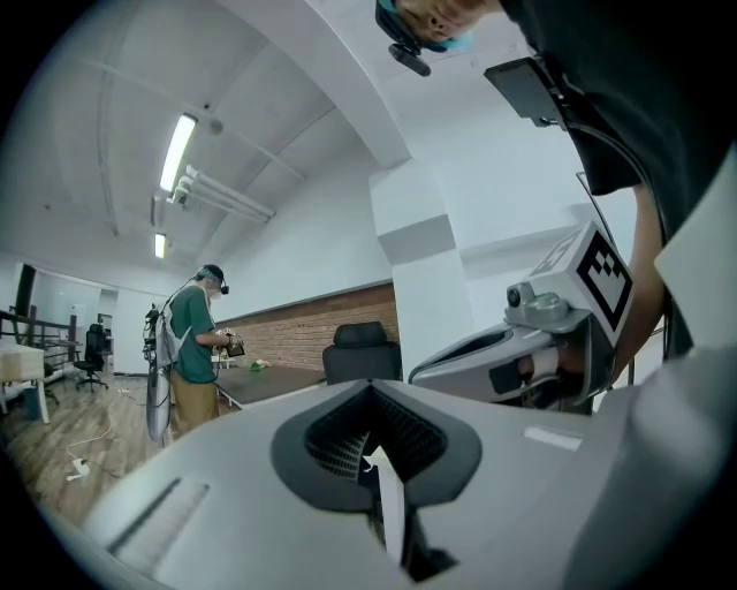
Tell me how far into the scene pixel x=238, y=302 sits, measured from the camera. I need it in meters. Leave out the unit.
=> 2.44
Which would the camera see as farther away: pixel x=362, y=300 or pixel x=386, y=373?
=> pixel x=362, y=300
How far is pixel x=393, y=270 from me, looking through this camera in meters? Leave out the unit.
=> 1.10
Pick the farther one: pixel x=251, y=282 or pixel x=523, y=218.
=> pixel x=251, y=282
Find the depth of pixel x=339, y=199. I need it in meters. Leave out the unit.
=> 1.58
